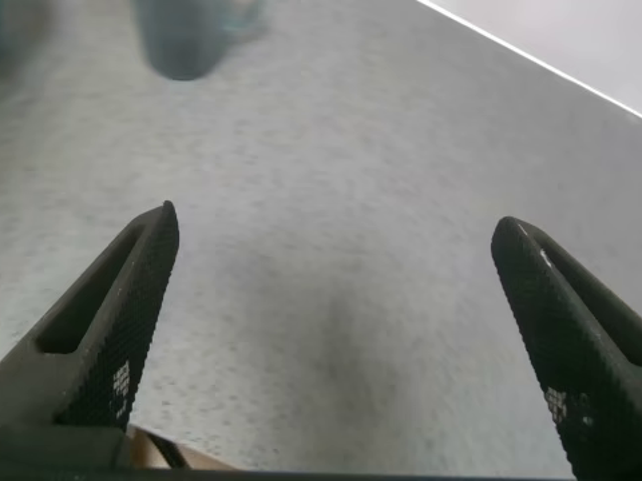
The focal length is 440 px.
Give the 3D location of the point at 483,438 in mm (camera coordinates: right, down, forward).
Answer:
(137, 168, 370)

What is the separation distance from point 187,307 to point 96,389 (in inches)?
10.85

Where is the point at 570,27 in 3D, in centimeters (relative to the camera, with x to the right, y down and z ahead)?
(29.2, -25.0, 52.3)

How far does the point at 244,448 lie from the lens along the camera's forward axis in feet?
1.03

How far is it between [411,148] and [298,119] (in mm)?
122

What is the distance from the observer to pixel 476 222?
449mm

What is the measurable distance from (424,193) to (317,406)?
23.2cm

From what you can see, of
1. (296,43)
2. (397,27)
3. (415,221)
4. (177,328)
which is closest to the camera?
(177,328)

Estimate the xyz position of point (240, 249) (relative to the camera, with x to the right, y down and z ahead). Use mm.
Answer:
(-69, 7, 367)

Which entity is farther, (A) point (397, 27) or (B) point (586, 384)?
(A) point (397, 27)

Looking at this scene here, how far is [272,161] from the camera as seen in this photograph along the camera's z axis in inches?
16.01

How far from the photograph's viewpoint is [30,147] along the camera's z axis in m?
0.35

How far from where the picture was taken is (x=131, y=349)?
0.288 feet

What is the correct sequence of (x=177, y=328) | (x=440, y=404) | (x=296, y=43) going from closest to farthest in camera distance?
(x=177, y=328) → (x=440, y=404) → (x=296, y=43)

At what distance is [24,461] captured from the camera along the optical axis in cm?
5.6

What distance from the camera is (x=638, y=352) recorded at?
8.3 cm

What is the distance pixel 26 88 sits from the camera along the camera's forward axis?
0.36m

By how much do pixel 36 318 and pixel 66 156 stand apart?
0.14 metres

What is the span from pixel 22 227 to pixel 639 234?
2.046 ft

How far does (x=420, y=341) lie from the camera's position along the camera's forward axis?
1.263 feet

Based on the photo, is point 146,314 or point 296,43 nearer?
point 146,314

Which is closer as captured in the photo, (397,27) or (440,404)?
(440,404)

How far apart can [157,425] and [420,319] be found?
0.764ft
